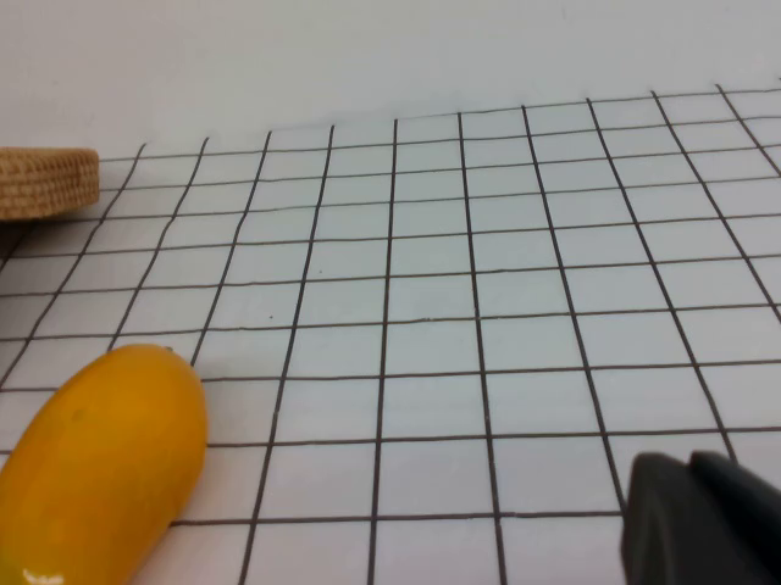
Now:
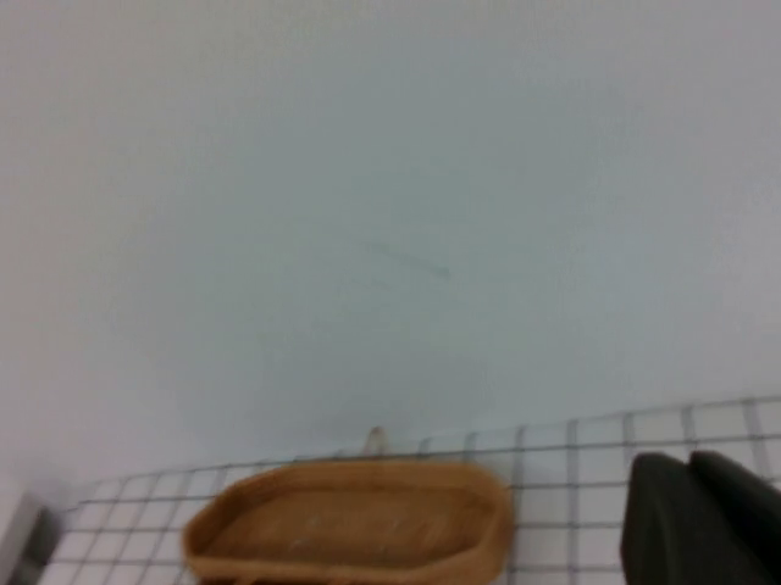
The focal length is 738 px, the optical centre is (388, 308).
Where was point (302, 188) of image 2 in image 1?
out of view
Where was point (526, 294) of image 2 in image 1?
out of view
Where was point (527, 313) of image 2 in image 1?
out of view
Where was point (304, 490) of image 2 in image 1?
out of view
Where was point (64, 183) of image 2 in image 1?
out of view
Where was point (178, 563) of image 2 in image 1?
out of view
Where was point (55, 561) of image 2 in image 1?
out of view
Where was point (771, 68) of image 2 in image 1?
out of view
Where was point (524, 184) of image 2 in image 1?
out of view
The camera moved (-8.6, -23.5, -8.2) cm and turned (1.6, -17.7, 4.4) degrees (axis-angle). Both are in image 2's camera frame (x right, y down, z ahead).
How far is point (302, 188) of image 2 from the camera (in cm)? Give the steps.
Same point in image 1: out of view, so can't triangulate
Estimated depth ~ 55.7 cm
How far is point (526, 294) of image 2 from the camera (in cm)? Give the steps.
Same point in image 1: out of view, so can't triangulate
Estimated depth ~ 58.5 cm
